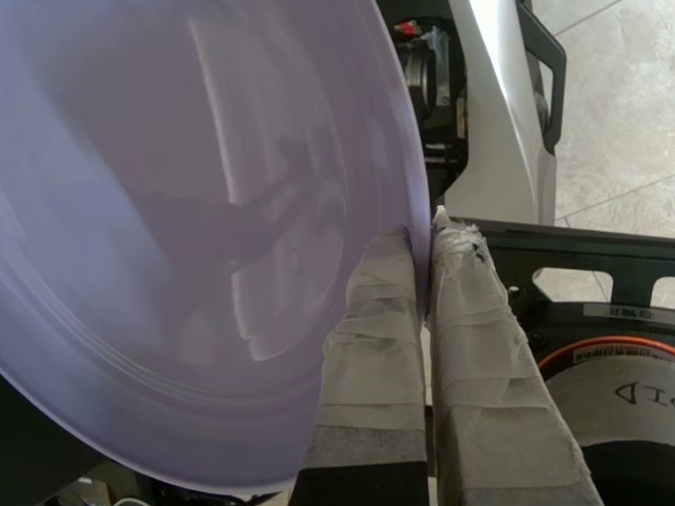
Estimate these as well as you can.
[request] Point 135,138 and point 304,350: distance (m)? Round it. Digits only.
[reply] 0.09
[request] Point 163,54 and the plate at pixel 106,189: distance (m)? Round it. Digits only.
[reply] 0.06
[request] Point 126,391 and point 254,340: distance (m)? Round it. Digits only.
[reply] 0.05
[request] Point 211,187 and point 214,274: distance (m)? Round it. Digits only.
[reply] 0.03
